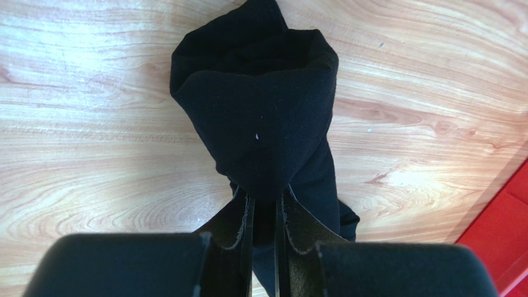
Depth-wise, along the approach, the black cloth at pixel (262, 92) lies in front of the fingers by 0.006 metres.
